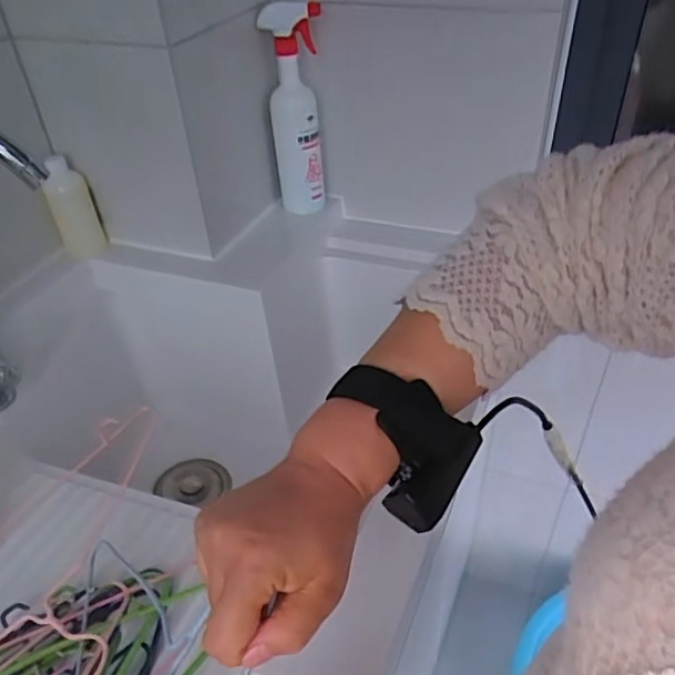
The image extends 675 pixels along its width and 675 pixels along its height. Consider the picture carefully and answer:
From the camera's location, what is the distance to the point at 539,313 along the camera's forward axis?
352 mm

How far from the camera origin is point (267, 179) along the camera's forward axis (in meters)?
0.970

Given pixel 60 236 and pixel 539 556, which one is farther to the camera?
pixel 539 556

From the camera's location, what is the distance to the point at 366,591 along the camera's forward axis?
136.1 centimetres

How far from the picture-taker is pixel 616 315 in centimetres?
34.1

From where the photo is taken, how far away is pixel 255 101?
910mm

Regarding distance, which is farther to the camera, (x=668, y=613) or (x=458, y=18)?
(x=458, y=18)

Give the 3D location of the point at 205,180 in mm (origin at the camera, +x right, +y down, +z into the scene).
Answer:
(-175, -203, 860)

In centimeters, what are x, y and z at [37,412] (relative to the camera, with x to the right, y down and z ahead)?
(-37.0, 9.7, 76.0)

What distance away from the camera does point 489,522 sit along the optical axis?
54.35 inches

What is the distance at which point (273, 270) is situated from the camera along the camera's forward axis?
963 millimetres

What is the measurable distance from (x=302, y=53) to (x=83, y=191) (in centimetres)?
35.5

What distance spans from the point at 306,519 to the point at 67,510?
426 millimetres

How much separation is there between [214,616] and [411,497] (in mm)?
131

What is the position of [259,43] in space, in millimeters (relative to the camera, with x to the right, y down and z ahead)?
(-103, -384, 886)

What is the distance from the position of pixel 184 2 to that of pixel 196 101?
1.120ft

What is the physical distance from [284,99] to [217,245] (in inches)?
8.76

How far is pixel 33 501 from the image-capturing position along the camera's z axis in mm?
617

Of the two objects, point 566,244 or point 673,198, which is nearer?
point 673,198

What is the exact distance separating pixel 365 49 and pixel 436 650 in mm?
1210

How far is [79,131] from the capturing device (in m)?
0.849

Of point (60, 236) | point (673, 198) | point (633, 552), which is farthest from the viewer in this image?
point (60, 236)

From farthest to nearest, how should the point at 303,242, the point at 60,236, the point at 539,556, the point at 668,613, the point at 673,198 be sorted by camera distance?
the point at 539,556 > the point at 303,242 > the point at 60,236 > the point at 673,198 > the point at 668,613
